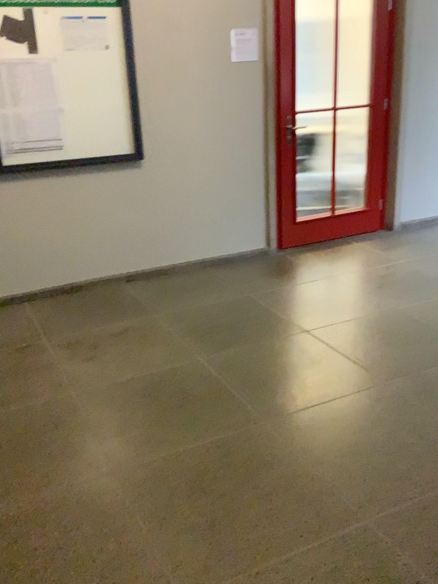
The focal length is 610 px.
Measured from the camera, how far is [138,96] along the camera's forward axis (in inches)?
160

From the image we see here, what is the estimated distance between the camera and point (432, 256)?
4718 mm

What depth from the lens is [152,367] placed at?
319 cm

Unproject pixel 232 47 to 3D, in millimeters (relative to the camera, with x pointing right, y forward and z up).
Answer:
(93, 4266, 1747)

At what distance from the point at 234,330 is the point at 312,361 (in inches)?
22.7

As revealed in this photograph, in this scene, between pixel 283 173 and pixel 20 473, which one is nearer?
pixel 20 473

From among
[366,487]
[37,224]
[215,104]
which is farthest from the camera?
[215,104]

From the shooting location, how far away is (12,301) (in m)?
4.10

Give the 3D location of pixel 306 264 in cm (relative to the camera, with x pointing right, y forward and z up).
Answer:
(67, 463, 21)

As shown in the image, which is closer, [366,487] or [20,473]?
[366,487]

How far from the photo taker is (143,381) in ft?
10.0

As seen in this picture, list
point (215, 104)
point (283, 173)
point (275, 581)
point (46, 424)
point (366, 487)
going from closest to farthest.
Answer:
point (275, 581), point (366, 487), point (46, 424), point (215, 104), point (283, 173)

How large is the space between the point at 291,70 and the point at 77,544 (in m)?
3.72

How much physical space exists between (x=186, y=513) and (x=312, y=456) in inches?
22.3

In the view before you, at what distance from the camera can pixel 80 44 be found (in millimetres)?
3825

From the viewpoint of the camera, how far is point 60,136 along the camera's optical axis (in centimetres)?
395

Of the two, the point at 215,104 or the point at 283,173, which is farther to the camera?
the point at 283,173

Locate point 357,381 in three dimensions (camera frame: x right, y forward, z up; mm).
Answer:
(675, 2953, -437)

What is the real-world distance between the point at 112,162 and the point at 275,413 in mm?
2227

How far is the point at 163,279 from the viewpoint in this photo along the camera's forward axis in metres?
4.42

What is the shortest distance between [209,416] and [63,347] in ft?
3.64

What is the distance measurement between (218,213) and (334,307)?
1.30 m

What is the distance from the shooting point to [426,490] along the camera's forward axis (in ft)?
7.21
